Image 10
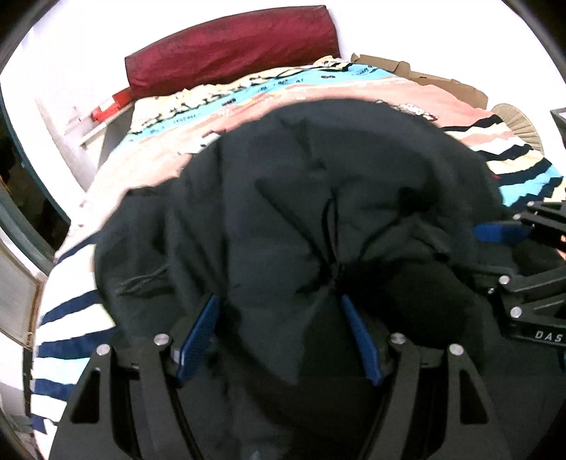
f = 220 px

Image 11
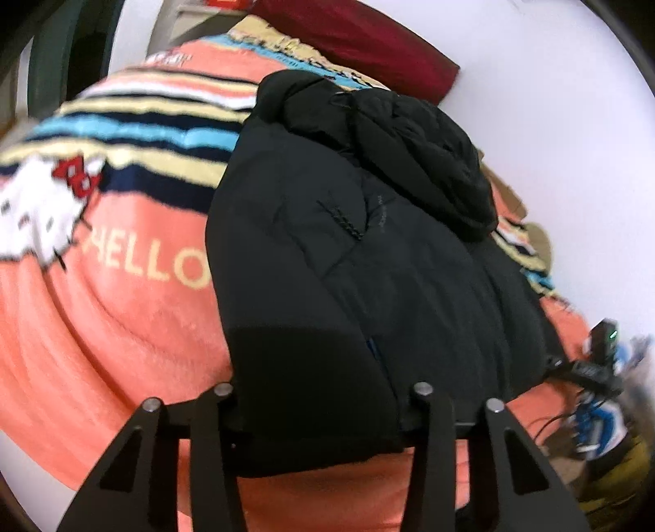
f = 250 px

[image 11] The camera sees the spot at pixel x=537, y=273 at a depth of 626 millimeters.
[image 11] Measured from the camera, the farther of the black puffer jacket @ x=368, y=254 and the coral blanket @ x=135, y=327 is the black puffer jacket.
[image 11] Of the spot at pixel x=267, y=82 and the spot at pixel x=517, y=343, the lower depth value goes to the spot at pixel x=517, y=343.
